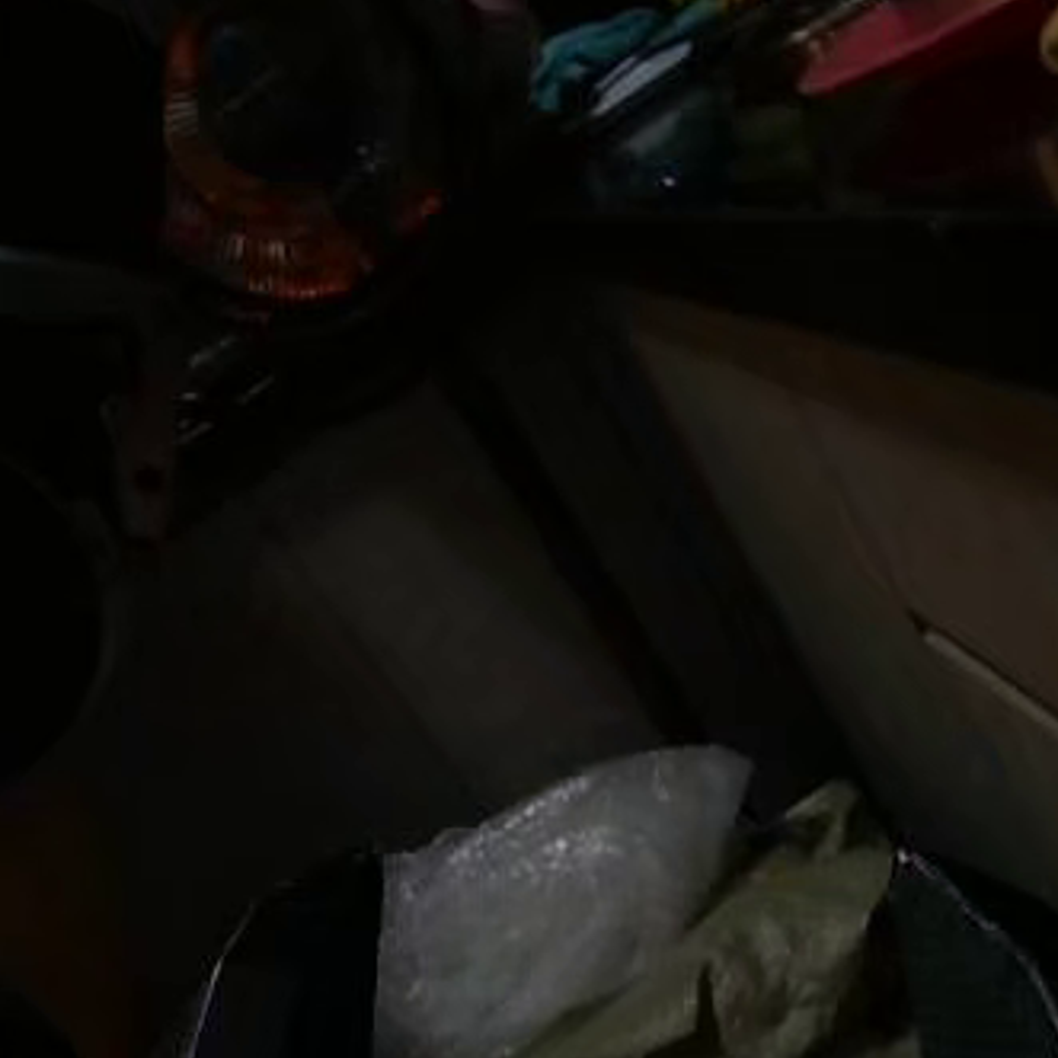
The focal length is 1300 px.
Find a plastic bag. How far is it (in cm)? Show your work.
Position in the image: (519, 918)
Edge pixels: (516, 807), (602, 999)
Span in pixels = √((602 − 516)² + (999 − 807)²) = 210 px
Real span ≈ 16.2 cm
Distance from the camera = focal length × real span / span in pixels = 1300 × 16.2 / 210 = 100.3 cm
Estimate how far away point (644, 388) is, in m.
0.907
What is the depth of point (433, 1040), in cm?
95.8
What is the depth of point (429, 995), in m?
0.966
